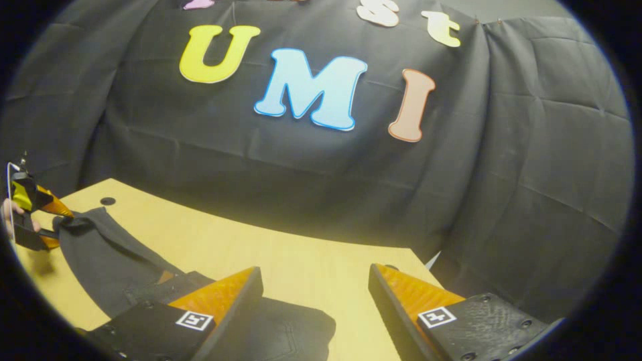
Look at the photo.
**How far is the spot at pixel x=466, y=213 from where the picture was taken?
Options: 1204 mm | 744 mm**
744 mm

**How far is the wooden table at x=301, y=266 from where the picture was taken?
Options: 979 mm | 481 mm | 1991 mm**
481 mm

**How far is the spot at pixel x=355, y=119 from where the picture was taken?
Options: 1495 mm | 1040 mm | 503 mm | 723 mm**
723 mm

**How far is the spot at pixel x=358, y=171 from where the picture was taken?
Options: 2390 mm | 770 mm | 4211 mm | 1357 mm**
770 mm

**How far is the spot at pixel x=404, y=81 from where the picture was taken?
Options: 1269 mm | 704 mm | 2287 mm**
704 mm

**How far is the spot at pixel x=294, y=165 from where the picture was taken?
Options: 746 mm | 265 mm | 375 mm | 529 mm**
746 mm

